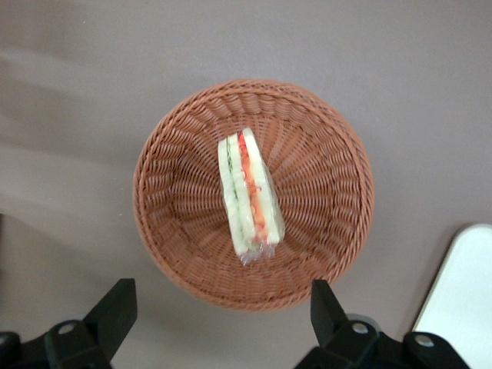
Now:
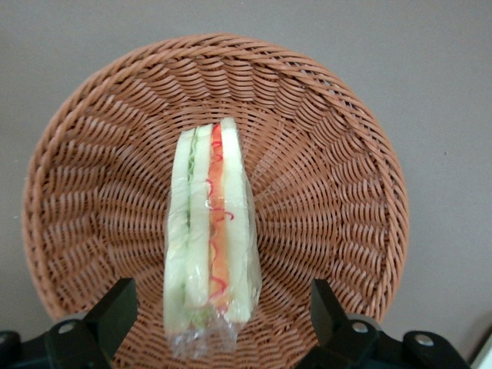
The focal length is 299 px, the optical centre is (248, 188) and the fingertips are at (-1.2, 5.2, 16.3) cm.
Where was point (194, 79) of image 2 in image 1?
[221, 108]
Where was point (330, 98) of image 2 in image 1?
[308, 106]
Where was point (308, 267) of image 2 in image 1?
[315, 215]
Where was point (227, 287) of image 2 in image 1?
[265, 226]
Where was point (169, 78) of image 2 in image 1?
[206, 110]
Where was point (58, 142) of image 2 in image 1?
[148, 163]
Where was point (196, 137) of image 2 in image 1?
[229, 144]
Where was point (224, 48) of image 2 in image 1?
[238, 88]
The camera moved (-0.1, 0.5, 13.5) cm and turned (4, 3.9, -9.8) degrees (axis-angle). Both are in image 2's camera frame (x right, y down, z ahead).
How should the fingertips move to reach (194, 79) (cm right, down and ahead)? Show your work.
Match in image 1: (221, 108)
Lens distortion: small
Corrected for the turn = (221, 108) rotated by (-4, -3.9, 9.8) degrees = (213, 124)
Shift in y = 124 - 79 = 45 px
Pixels from centre = 124 - 188 = -64 px
Depth = (focal length * move down - pixels from centre * move ahead) / shift = (299 * 0.5 - (-64) * 13.5) / 45 = (149.5 - (-864)) / 45 = 1013.5 / 45 = 22.5 cm
Right of the camera = (x - centre x) * depth / focal length = (194 - 248) * 22.5 / 299 = -4.1 cm
Down from the camera = (y - centre y) * depth / focal length = (79 - 188) * 22.5 / 299 = -8.2 cm
Offset = (right, down, depth) - fingertips = (-4.1, -8.2, 22.5) - (-1.2, 5.2, 16.3) = (-2.9, -13.4, 6.2) cm
If I closed now, would that point be between the fingertips? no
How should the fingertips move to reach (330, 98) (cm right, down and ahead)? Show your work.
Match in image 1: (308, 106)
Lens distortion: small
Corrected for the turn = (308, 106) rotated by (-4, -3.9, 9.8) degrees = (297, 138)
Shift in y = 138 - 98 = 40 px
Pixels from centre = 138 - 188 = -50 px
Depth = (focal length * move down - pixels from centre * move ahead) / shift = (299 * 0.5 - (-50) * 13.5) / 40 = (149.5 - (-675)) / 40 = 824.5 / 40 = 20.6 cm
Right of the camera = (x - centre x) * depth / focal length = (330 - 248) * 20.6 / 299 = 5.6 cm
Down from the camera = (y - centre y) * depth / focal length = (98 - 188) * 20.6 / 299 = -6.2 cm
Offset = (right, down, depth) - fingertips = (5.6, -6.2, 20.6) - (-1.2, 5.2, 16.3) = (6.8, -11.4, 4.3) cm
If I closed now, would that point be between the fingertips? no
